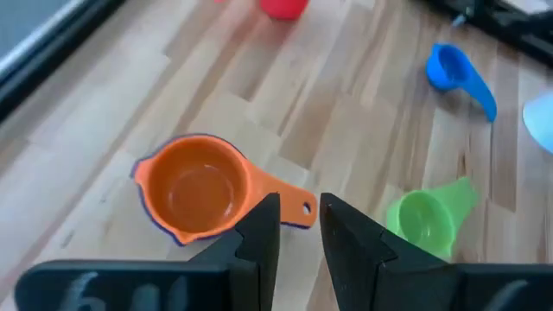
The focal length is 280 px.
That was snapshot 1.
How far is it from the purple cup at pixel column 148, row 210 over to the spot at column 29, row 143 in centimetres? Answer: 14.7 cm.
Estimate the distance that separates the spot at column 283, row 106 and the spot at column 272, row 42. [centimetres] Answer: 9.6 cm.
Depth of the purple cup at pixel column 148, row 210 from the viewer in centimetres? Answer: 20.3 cm.
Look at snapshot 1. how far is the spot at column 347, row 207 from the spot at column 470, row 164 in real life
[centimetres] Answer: 35.5 cm.
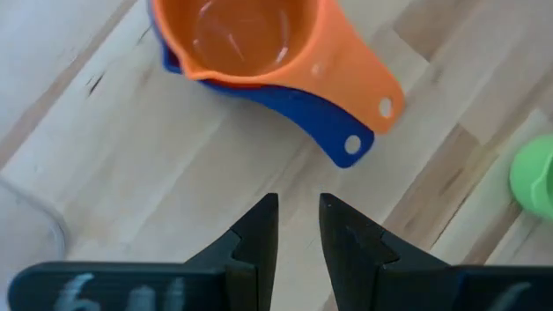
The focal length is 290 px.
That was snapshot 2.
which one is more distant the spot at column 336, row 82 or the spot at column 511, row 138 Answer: The spot at column 511, row 138.
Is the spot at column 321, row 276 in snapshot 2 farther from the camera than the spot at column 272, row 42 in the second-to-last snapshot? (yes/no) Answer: No.
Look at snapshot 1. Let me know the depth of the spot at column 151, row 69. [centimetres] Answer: 30.4 cm.
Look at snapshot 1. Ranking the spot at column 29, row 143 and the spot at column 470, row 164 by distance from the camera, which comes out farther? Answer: The spot at column 470, row 164.
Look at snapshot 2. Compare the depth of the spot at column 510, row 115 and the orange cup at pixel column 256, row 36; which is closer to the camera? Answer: The orange cup at pixel column 256, row 36.
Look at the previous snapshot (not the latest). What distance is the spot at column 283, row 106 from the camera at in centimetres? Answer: 32.8 cm.
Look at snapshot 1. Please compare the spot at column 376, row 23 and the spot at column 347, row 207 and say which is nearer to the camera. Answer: The spot at column 347, row 207.
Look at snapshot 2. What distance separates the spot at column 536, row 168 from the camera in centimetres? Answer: 18.9 cm.
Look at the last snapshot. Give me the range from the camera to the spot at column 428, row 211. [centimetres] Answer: 21.2 cm.
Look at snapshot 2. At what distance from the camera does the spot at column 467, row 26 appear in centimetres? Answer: 20.8 cm.
